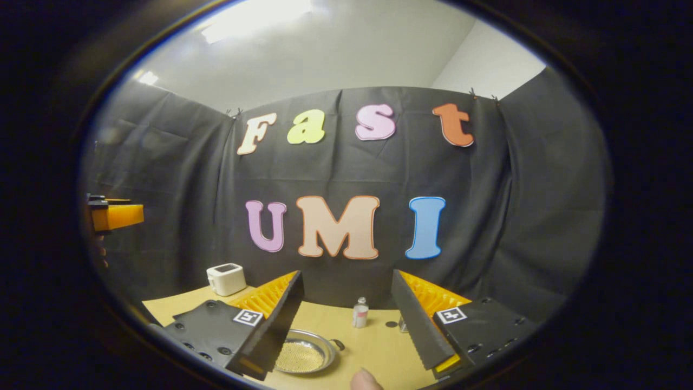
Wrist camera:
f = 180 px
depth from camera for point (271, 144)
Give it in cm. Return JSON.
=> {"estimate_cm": 88}
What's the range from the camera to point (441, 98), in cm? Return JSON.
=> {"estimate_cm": 66}
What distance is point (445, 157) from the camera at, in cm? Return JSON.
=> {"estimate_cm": 66}
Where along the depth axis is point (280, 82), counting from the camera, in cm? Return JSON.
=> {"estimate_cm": 155}
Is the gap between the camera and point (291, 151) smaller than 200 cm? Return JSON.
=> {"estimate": true}
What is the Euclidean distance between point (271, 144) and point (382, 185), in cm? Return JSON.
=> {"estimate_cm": 66}
